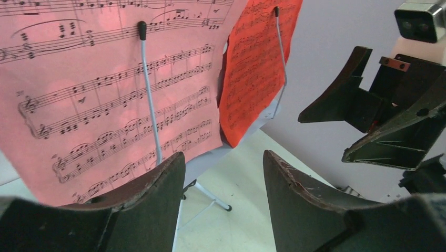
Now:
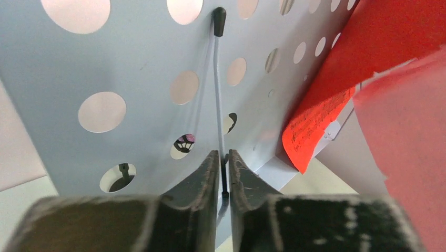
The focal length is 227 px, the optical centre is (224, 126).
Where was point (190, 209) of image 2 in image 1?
on the gripper
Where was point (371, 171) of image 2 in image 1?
[326, 152]
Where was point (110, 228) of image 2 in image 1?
on the gripper
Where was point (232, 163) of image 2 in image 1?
on the gripper
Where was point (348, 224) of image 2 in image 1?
on the gripper
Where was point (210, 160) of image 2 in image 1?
on the gripper
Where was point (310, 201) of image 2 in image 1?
on the gripper
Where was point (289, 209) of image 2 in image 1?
on the gripper
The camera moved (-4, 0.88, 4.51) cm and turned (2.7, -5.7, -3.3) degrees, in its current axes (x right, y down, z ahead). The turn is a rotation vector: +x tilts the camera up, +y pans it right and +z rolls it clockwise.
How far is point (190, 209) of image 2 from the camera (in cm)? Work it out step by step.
In image 1: it moves with the camera, so can't triangulate
Depth by eye ≈ 4.2 cm
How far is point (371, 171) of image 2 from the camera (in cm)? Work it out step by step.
In image 1: (326, 152)
Lens distortion: small
Without the rotation = (326, 152) rotated by (-2.7, 5.7, 3.3) degrees = (353, 171)
Disparity in x = 353 - 371 = -18 px
Pixels from centre = 353 - 224 = 129 px
Depth = (focal length * move right - pixels from centre * move ahead) / disparity = (227 * (-4) - 129 * 4.51) / (-18) = (-908 - 581.79) / (-18) = -1489.79 / (-18) = 82.8 cm
